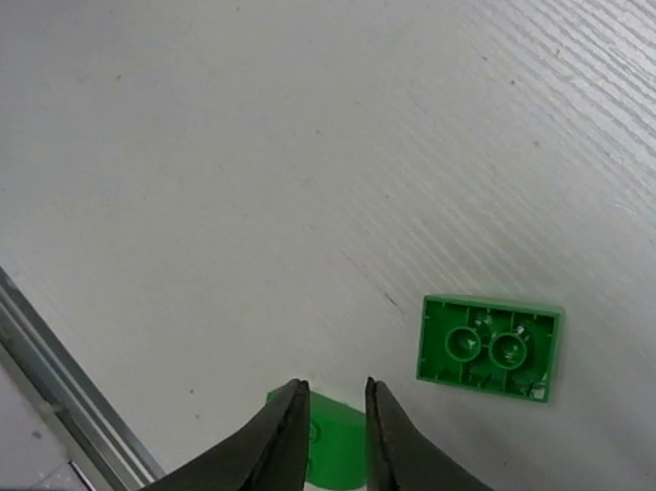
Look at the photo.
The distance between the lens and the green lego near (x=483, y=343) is 20.9 cm.
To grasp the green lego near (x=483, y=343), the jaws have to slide right.
